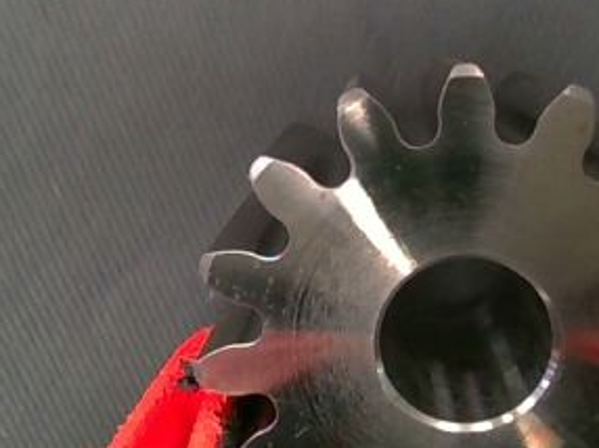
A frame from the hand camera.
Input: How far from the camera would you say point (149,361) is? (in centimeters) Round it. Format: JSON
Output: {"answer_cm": 11}
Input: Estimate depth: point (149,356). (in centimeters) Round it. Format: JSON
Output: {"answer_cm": 11}
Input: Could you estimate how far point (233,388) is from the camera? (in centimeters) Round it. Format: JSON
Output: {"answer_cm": 8}
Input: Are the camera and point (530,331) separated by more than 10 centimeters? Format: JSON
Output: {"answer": false}
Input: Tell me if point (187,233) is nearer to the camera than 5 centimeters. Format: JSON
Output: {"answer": false}
